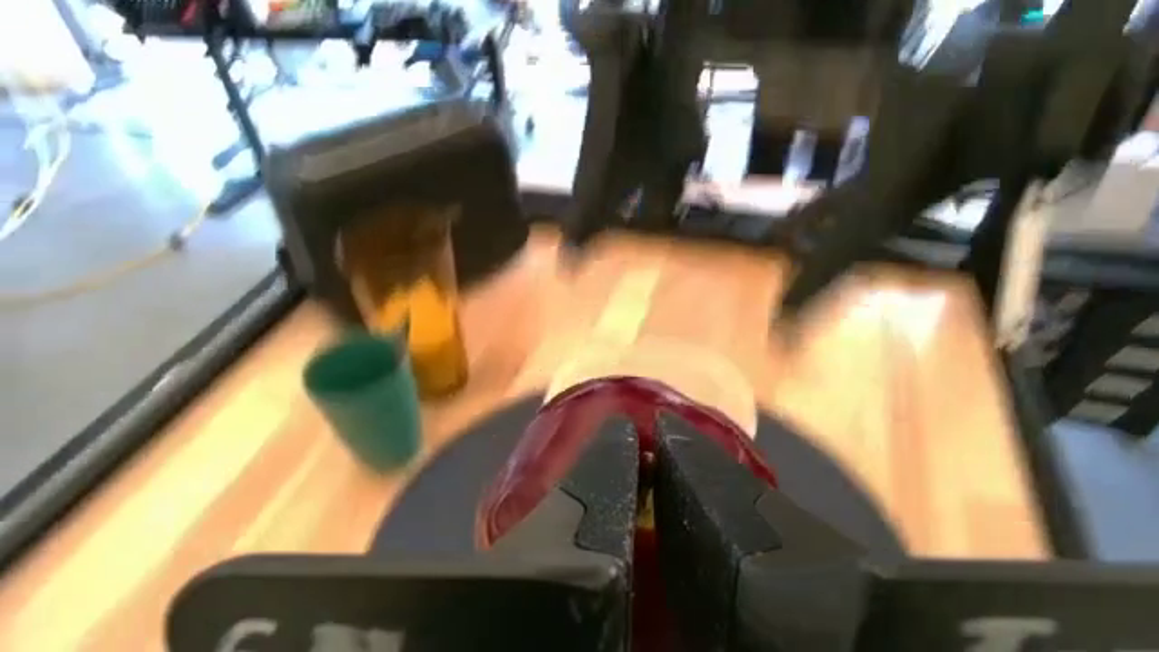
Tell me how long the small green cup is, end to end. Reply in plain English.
Maybe 11.5 centimeters.
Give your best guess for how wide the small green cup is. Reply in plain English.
6.8 centimeters
